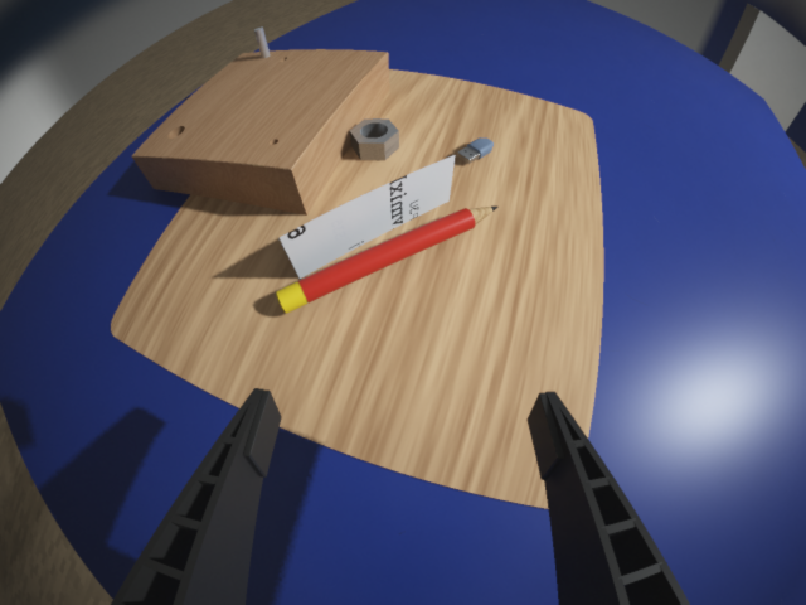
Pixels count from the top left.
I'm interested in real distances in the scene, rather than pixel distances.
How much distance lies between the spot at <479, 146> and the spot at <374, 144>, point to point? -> 8 centimeters
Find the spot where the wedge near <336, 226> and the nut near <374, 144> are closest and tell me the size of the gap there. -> 2 centimeters
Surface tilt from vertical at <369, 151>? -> 0°
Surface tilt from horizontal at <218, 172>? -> 90°
